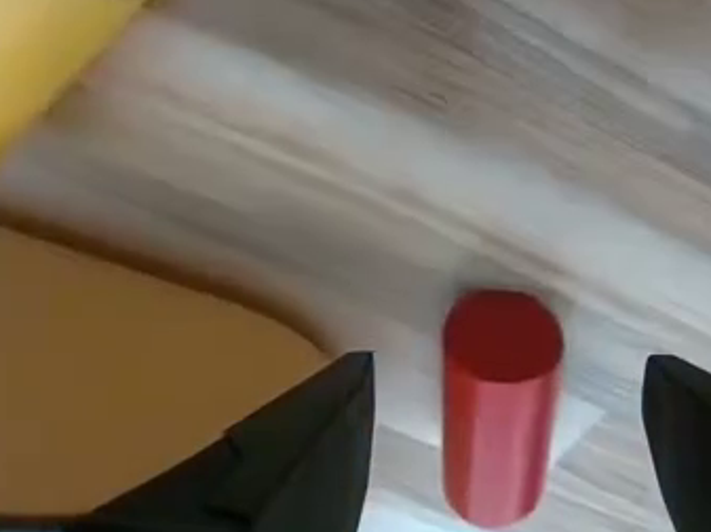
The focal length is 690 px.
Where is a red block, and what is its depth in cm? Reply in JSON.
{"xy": [503, 332], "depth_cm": 17.2}
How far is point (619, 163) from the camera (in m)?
0.153
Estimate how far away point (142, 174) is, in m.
0.163
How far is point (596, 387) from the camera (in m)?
0.199
